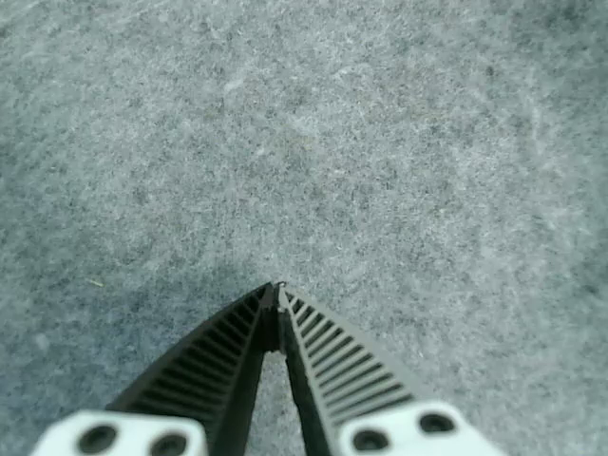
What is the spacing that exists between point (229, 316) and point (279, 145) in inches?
2.39

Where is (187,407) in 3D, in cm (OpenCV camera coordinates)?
(-2.1, 3.3, 7.9)

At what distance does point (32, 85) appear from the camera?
0.486ft

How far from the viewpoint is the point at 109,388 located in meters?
0.135

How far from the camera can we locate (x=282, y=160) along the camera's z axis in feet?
0.463

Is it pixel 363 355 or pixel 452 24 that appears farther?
pixel 452 24

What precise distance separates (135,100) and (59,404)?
0.332 ft

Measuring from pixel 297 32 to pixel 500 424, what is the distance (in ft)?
0.460

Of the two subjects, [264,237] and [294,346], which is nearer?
[294,346]

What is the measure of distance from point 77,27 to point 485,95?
5.58 inches

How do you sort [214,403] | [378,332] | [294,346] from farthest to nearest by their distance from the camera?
[378,332]
[294,346]
[214,403]

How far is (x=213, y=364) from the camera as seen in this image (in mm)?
92

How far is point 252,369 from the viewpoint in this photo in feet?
0.333

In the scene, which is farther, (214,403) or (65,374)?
(65,374)

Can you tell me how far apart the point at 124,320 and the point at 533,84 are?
153mm

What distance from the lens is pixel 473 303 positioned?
13.4 centimetres

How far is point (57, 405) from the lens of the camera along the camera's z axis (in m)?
0.135

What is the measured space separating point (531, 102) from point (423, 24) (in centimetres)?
4.4

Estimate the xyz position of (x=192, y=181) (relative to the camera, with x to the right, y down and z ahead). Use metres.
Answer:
(-0.037, -0.015, 0.142)

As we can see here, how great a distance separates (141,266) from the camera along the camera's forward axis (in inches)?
5.47

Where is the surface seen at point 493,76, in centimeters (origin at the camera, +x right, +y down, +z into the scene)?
(6.3, -5.0, 14.2)

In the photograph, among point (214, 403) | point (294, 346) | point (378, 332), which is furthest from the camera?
point (378, 332)

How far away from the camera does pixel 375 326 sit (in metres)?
0.134
